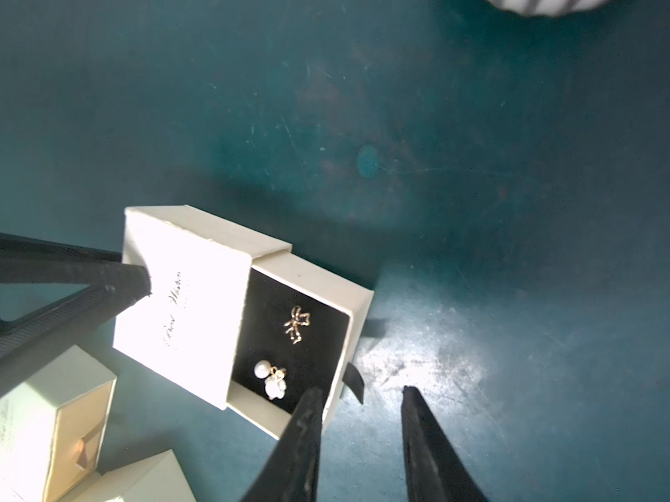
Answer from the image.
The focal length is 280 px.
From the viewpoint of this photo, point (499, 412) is 0.140 m away.
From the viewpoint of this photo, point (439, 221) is 0.139 m away.
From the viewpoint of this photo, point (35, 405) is 0.198 m away.
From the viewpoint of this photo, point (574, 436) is 0.131 m away.
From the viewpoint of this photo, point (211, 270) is 0.140 m away.
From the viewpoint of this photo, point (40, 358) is 0.127 m away.
